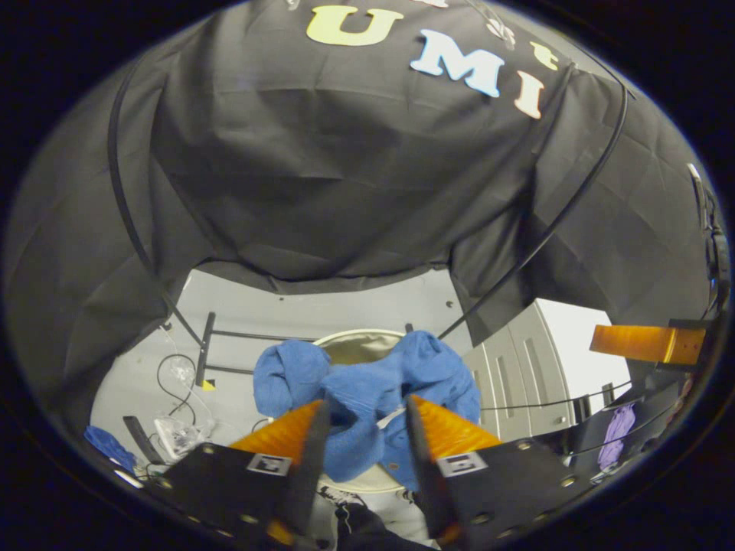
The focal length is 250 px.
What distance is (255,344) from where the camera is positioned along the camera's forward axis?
870 mm

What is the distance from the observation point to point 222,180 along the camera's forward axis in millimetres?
704

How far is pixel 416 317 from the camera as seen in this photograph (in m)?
1.176

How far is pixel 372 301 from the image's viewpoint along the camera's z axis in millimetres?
1186

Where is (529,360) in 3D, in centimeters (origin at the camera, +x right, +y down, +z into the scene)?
(51.1, 30.0, 60.1)

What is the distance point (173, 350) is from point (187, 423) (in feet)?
1.130

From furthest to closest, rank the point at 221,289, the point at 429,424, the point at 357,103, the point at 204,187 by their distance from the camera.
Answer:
the point at 221,289 > the point at 204,187 > the point at 357,103 > the point at 429,424

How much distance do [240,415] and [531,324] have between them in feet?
3.422

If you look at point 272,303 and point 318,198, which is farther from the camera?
point 272,303

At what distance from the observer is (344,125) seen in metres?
0.647

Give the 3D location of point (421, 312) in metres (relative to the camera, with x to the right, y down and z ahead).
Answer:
(0.275, 0.213, 1.209)

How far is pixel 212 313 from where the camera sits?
89.4cm

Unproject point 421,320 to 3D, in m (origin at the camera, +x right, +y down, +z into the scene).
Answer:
(0.268, 0.251, 1.171)

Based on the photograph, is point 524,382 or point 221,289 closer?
point 524,382

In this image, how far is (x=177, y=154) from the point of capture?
22.13 inches

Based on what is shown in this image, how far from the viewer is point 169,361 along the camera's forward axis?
675 mm

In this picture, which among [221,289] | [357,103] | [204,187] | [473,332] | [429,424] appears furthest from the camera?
[473,332]

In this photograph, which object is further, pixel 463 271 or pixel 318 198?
pixel 463 271

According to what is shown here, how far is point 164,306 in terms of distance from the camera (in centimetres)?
76.3

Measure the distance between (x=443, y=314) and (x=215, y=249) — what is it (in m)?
1.191

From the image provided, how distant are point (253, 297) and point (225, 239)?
12.66 inches

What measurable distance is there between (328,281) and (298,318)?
0.904 ft

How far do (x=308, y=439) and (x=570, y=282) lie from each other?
54.30 inches
